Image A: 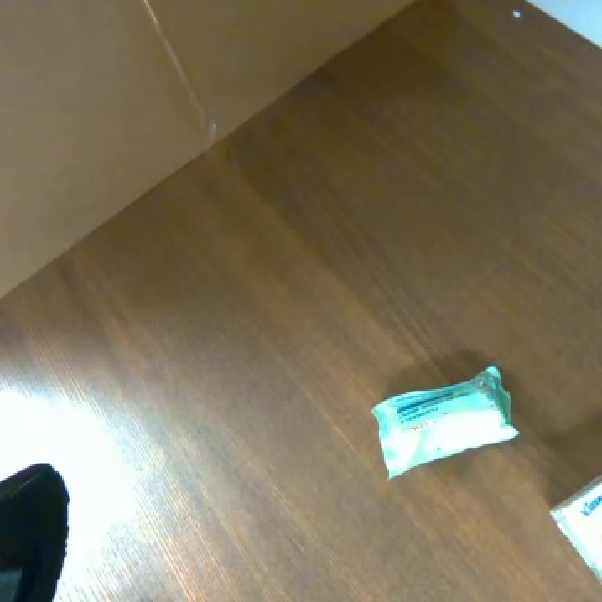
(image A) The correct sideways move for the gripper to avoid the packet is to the left.
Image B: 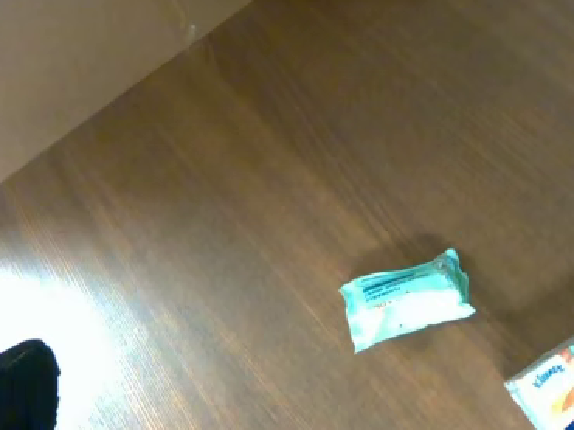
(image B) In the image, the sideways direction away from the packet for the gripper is left.
